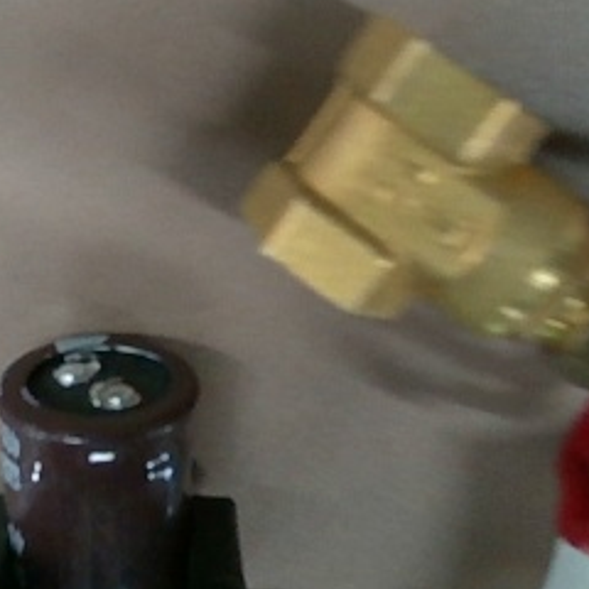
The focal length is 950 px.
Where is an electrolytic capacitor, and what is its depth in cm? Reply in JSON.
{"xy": [94, 533], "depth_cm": 13.2}
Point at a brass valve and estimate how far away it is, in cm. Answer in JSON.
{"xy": [550, 312], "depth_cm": 12.2}
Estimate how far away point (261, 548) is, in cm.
16.7
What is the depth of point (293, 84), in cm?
14.0
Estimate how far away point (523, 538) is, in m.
0.164
